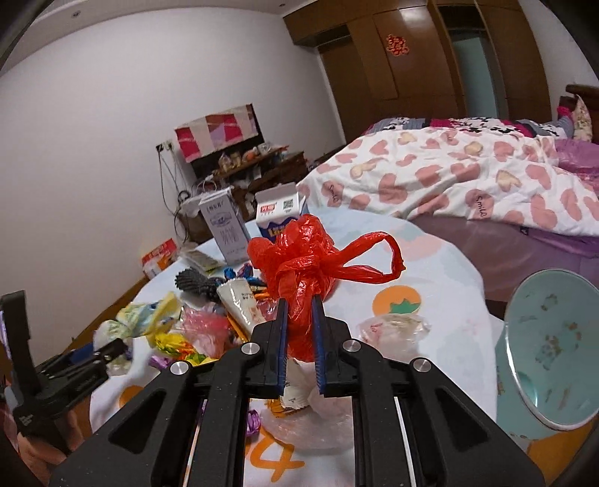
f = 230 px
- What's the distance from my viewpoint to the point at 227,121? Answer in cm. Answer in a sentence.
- Seen from the camera, the point at 227,121 lies at a depth of 200.4 cm.
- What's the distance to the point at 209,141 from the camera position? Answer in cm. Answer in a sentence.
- The distance from the camera to the point at 209,141 is 190.4 cm.
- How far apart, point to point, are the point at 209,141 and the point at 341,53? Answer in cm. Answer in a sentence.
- Measured in 3D, the distance from the point at 209,141 to the point at 341,53 is 289.0 cm.
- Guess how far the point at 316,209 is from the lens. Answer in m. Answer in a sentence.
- The point at 316,209 is at a depth of 0.481 m.
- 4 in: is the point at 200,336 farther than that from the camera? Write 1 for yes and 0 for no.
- 1
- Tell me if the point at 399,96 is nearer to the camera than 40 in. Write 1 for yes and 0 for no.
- 0
